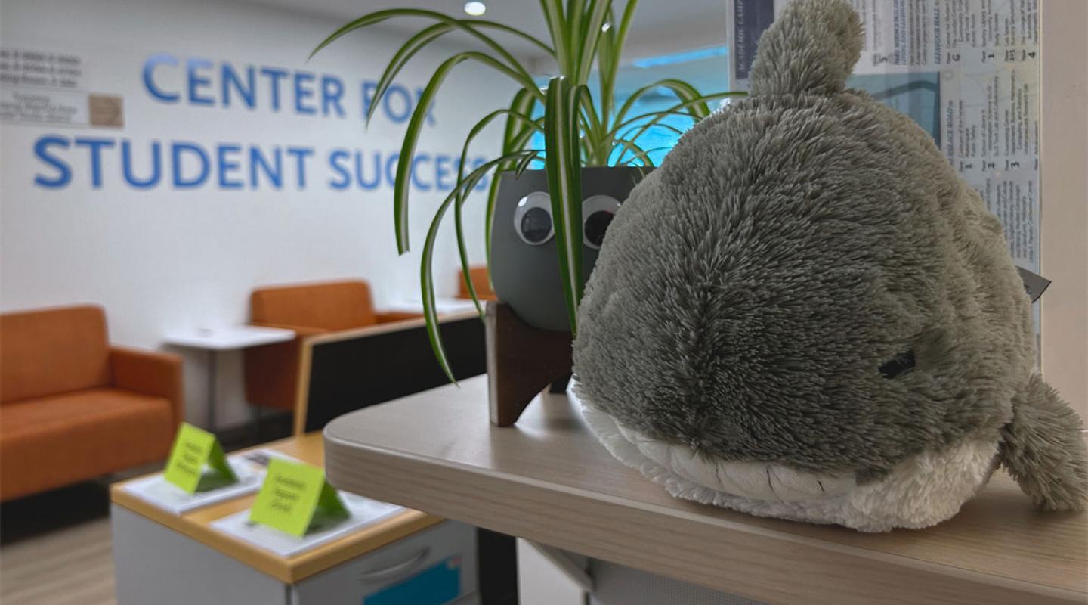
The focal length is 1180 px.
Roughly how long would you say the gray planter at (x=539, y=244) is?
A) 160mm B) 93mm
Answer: A
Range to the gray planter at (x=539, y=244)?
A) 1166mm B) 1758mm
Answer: A
